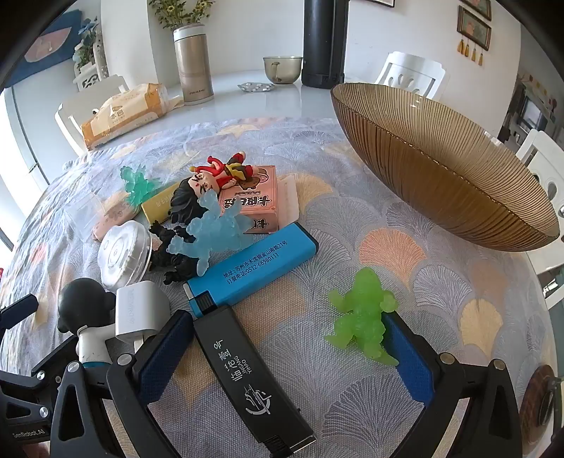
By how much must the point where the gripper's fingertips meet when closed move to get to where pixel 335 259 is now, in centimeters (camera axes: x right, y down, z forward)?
(3.1, -3.0, 0.7)

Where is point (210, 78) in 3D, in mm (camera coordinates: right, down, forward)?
(-166, -385, 353)

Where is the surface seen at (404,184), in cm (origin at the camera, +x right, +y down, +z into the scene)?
(7.3, -4.0, 11.4)

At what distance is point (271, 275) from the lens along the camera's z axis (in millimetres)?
119

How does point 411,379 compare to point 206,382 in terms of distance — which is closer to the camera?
point 411,379

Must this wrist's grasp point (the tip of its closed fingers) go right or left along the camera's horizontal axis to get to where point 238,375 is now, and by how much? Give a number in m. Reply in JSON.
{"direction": "left", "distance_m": 0.022}

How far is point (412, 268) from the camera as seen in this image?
0.131 meters

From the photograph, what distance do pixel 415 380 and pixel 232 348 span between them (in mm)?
82

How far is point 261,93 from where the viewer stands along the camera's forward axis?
0.390 m

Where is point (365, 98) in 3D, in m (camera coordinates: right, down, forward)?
(0.099, -0.185, 0.205)

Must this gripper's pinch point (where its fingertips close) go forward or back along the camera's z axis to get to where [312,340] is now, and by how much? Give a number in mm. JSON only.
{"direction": "back", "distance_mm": 22}

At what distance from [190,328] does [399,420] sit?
0.123m

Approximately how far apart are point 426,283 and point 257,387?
12.2cm

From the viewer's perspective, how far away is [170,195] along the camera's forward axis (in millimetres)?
155

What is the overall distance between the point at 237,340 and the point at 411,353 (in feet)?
0.257

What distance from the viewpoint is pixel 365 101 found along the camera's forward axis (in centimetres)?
20.6

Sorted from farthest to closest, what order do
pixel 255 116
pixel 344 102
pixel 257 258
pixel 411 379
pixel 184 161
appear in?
pixel 255 116 → pixel 184 161 → pixel 344 102 → pixel 257 258 → pixel 411 379

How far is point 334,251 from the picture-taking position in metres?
0.140

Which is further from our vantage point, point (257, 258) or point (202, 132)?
point (202, 132)

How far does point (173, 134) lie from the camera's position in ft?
0.861

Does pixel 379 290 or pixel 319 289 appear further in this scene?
pixel 319 289

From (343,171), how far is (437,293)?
5.37 inches

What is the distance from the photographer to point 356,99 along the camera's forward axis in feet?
0.643

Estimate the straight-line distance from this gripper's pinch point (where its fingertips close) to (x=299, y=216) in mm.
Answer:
69

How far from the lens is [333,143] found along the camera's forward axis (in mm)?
228

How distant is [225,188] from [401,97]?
0.272 m

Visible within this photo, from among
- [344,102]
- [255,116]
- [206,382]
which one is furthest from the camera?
[255,116]
